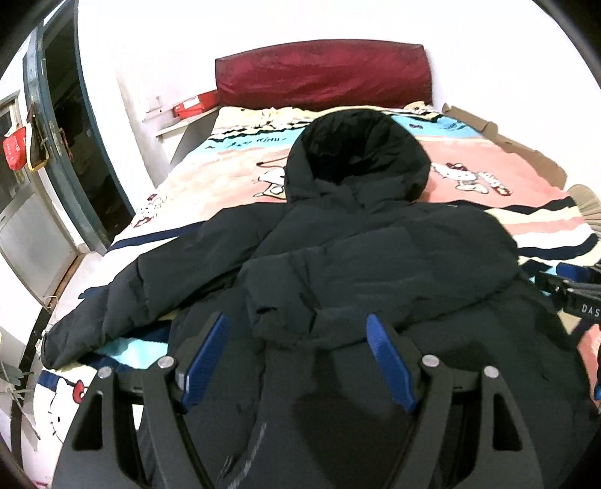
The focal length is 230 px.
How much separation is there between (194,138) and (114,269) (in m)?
1.097

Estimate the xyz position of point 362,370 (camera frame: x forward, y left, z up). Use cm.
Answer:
(17.4, -5.6, -10.0)

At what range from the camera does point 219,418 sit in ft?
0.478

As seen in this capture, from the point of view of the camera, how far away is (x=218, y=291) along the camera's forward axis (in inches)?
11.11

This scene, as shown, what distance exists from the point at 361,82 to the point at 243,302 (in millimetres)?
1494

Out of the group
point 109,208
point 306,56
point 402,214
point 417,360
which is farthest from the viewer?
point 109,208

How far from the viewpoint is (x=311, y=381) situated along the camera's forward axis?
0.172 meters

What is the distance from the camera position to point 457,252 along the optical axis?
0.231 metres

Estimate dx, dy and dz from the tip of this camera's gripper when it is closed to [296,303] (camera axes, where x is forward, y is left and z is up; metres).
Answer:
(0.071, 0.000, -0.009)

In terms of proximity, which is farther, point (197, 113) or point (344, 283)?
point (197, 113)

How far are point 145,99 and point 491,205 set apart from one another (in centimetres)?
158.6

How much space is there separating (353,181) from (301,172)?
0.503 feet

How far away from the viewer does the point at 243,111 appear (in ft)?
4.050

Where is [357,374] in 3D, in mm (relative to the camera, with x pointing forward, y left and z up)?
(172, -51, -102)

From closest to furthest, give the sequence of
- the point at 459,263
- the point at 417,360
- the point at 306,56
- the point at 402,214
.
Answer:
the point at 417,360 < the point at 459,263 < the point at 402,214 < the point at 306,56

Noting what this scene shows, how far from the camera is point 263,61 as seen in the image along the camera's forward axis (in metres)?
1.063

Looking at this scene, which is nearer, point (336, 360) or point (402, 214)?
point (336, 360)

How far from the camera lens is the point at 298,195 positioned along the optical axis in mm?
396

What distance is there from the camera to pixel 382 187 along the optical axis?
387 mm

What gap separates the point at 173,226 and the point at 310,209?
32.9cm

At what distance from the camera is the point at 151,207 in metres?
0.614

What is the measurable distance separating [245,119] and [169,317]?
130.3 cm

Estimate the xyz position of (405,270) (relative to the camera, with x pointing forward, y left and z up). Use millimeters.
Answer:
(223, -113, -18)

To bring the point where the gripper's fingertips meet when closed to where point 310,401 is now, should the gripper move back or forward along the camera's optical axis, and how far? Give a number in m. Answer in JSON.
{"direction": "forward", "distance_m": 0.024}

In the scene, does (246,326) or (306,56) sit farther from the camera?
(306,56)

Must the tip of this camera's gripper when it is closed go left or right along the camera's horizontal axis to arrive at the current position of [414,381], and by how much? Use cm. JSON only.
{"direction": "right", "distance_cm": 3.9}

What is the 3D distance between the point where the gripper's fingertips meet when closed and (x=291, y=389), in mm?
86
